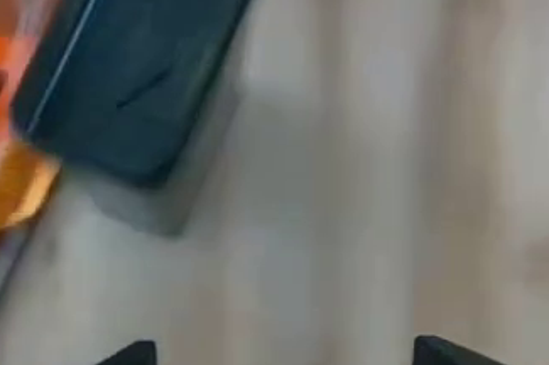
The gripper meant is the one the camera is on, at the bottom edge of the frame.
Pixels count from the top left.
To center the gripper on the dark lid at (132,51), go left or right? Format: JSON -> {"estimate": "left"}
